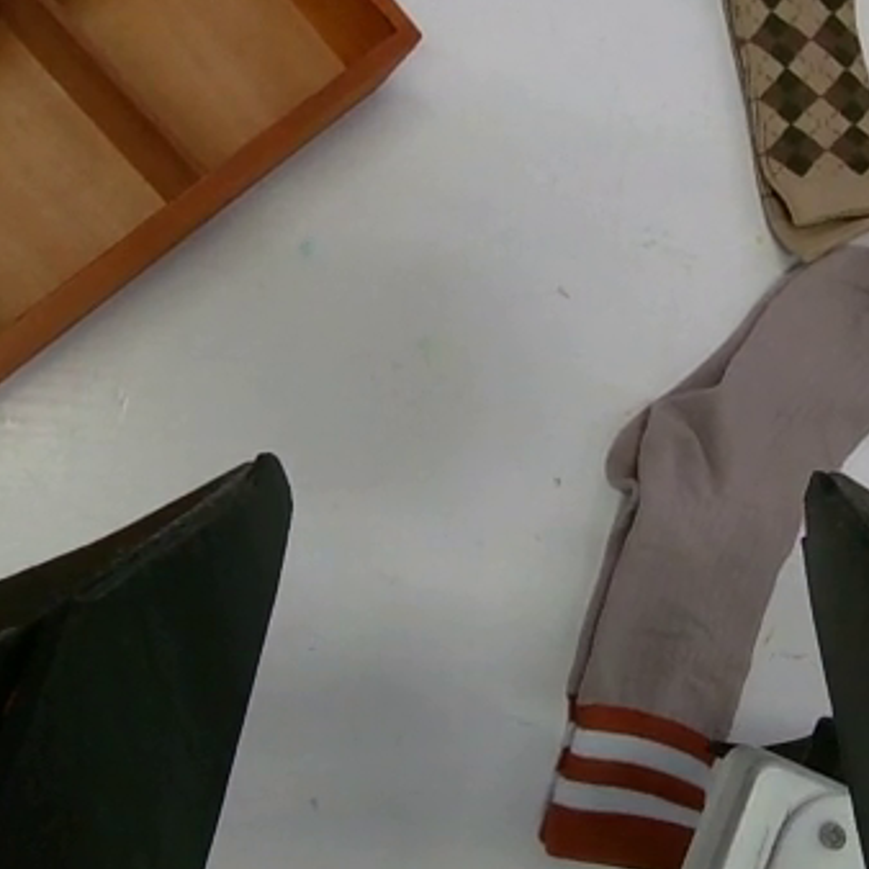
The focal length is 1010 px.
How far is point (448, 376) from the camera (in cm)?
38.0
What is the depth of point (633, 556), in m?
0.398
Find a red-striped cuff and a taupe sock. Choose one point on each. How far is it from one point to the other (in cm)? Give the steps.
Red-striped cuff: pixel (633, 772), depth ≈ 39.2 cm
Taupe sock: pixel (716, 464), depth ≈ 41.8 cm
Difference in the image plane ≈ 12.3 cm
Depth difference = 41.8 - 39.2 = 2.6 cm
Distance = sqrt(difference in the image plane^2 + depth difference^2) = sqrt(12.3^2 + 2.6^2) = 12.6 cm
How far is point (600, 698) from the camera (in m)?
0.390
